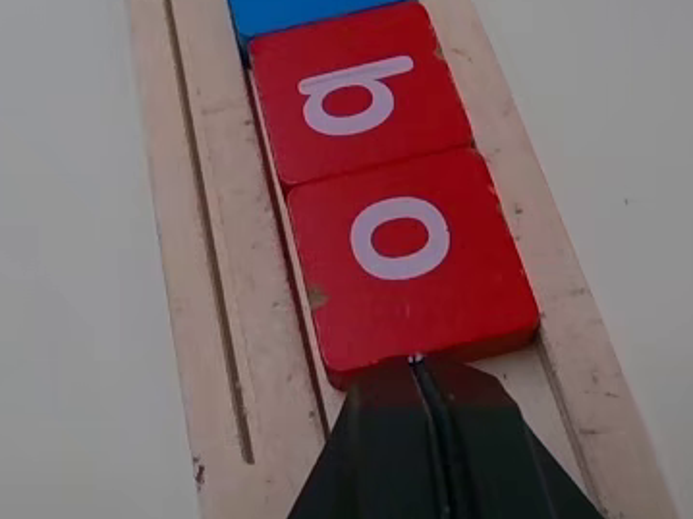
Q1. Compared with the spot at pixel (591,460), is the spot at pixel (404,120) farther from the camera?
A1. Yep

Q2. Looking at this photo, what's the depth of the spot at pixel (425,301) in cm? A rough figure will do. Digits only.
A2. 10

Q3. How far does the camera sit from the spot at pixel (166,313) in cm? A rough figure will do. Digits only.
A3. 13

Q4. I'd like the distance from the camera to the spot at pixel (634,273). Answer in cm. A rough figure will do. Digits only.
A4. 13

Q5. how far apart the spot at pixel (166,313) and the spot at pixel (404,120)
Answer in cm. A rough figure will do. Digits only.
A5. 5

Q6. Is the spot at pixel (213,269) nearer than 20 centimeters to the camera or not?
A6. Yep

